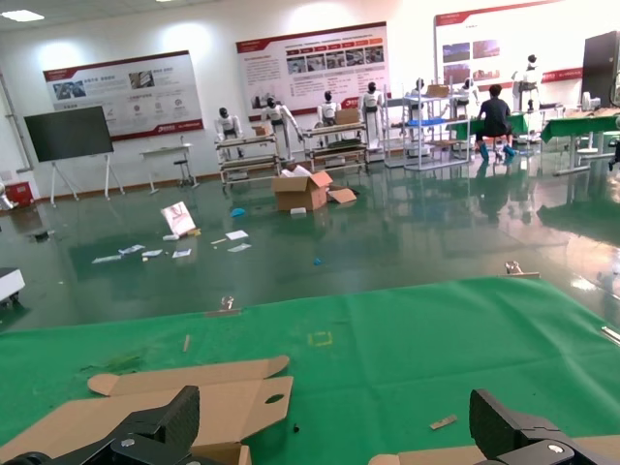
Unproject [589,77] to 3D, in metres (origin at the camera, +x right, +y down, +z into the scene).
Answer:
(4.624, -2.618, 6.255)

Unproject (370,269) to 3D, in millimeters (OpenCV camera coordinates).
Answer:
(450, 269, 2935)

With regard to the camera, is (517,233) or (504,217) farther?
(504,217)

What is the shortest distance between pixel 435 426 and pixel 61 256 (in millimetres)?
4480

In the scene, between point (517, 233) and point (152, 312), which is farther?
point (517, 233)

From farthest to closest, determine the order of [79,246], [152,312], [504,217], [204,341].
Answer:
[79,246]
[504,217]
[152,312]
[204,341]

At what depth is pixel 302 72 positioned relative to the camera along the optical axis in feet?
22.37

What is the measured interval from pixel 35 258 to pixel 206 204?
7.184 ft

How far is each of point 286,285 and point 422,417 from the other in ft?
7.79

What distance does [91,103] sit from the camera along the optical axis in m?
6.42

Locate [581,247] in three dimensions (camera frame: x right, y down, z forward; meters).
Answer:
(2.118, 0.099, 2.951)

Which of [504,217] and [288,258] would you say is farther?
[504,217]

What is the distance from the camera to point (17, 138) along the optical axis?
6.35 m

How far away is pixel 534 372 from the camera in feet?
1.60

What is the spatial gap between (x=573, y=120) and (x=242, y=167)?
4.64 metres

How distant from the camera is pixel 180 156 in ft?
22.85

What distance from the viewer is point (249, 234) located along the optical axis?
13.283 feet

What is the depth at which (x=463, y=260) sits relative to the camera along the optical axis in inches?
115.59

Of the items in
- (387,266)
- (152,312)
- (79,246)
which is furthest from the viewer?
(79,246)

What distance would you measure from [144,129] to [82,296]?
4.57 metres

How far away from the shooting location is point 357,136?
6.98 meters

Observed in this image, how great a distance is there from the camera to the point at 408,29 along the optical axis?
21.459 feet

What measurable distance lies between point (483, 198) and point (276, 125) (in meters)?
3.91
